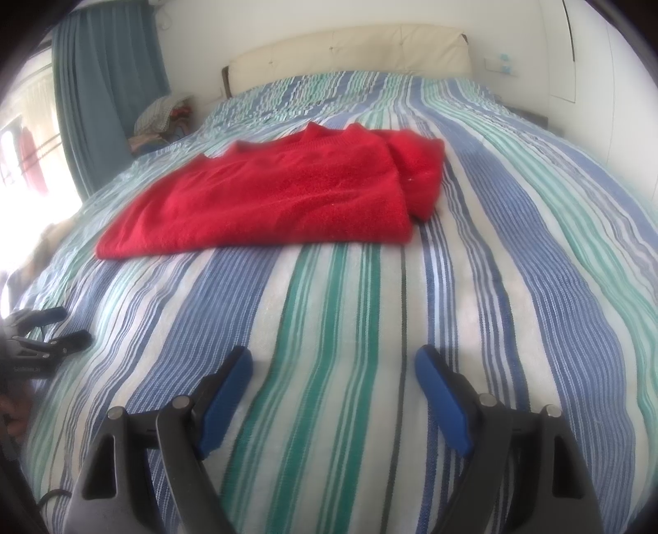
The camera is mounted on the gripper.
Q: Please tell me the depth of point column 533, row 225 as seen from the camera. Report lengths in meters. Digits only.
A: 0.152
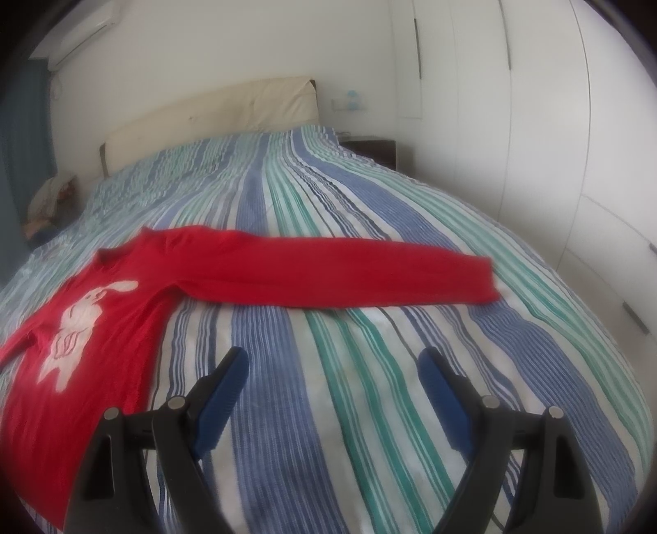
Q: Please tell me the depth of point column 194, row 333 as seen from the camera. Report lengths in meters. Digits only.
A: 0.208
